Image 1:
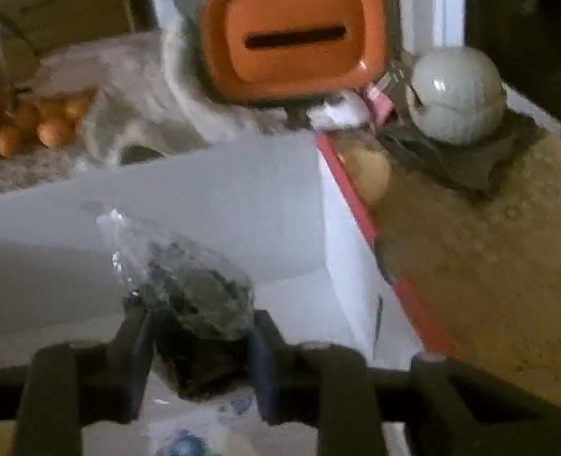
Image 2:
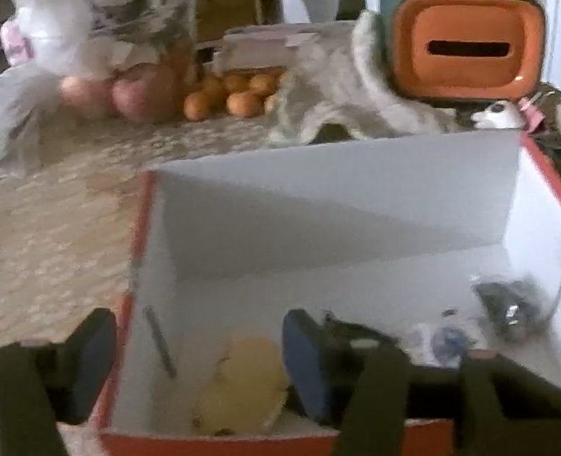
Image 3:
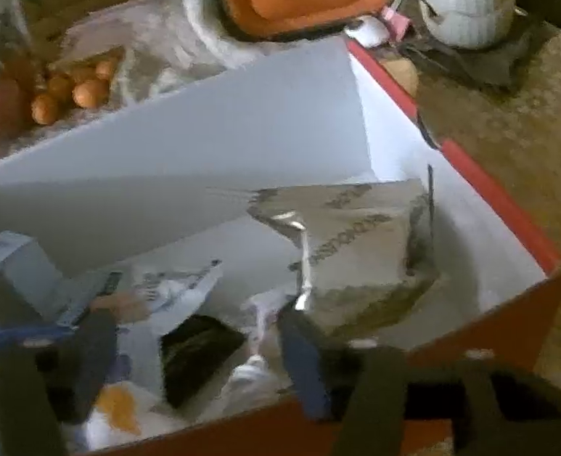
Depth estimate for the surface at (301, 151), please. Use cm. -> around 35.7 cm
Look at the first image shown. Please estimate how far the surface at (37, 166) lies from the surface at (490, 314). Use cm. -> around 44.3 cm
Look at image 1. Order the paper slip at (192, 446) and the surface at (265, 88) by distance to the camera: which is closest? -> the paper slip at (192, 446)
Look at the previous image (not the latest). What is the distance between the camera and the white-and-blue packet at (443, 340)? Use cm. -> around 30.7 cm
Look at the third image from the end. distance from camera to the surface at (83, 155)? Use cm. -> around 49.9 cm
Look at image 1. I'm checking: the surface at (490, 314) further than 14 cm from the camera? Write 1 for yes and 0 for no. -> 1
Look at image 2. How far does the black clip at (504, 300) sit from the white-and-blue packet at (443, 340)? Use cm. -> around 6.9 cm
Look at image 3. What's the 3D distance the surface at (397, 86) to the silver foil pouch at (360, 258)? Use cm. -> around 9.5 cm
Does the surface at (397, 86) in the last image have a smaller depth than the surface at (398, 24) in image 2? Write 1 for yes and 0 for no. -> 1
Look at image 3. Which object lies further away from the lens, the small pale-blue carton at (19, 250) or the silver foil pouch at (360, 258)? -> the small pale-blue carton
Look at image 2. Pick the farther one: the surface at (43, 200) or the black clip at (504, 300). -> the surface at (43, 200)
